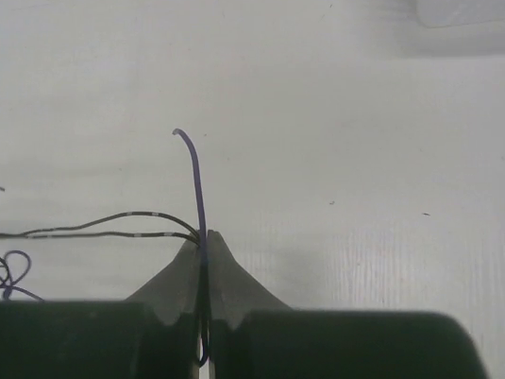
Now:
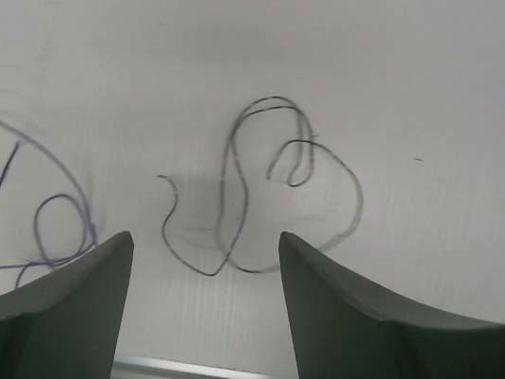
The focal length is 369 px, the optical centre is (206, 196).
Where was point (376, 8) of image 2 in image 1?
[369, 101]
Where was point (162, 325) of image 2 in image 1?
hidden
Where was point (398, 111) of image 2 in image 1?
[404, 174]
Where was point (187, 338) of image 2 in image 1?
out of view
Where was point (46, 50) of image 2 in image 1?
[126, 161]
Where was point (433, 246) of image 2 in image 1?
[466, 289]
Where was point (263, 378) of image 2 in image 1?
out of view
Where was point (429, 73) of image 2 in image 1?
[425, 141]
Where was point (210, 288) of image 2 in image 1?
hidden
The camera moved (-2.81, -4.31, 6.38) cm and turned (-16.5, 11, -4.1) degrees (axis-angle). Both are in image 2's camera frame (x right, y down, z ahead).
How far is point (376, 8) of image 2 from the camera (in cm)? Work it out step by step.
In image 1: (369, 101)
Lens distortion: small
Corrected for the turn = (369, 101) rotated by (16.5, -11, 4.1) degrees = (314, -3)
Shift in x = 314 - 376 = -62 px
Pixels from centre = 314 - 206 = 108 px
Depth = (focal length * move right - pixels from centre * move ahead) / shift = (369 * (-2.81) - 108 * 6.38) / (-62) = (-1036.89 - 689.04) / (-62) = -1725.93 / (-62) = 27.8 cm
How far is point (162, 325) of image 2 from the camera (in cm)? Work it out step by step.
In image 1: hidden, so can't triangulate
Depth by eye: about 30.0 cm
